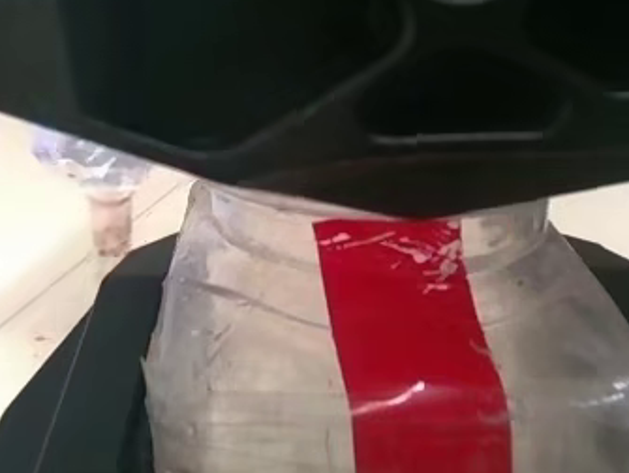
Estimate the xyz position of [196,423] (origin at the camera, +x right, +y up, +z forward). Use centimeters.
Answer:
(-1.0, -1.5, 6.1)

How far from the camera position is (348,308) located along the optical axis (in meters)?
0.063

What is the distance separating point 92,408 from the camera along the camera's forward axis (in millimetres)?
63

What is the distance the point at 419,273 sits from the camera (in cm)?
6.5

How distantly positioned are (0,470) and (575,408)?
46 mm

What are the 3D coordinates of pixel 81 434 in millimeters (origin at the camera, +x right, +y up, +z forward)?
(-19, -16, 61)

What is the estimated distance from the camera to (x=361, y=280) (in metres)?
0.065

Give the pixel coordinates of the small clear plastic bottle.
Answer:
[398,427]

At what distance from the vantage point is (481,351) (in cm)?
6.1

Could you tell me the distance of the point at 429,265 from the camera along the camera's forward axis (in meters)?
0.065

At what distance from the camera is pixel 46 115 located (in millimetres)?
60

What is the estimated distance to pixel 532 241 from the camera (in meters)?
0.068
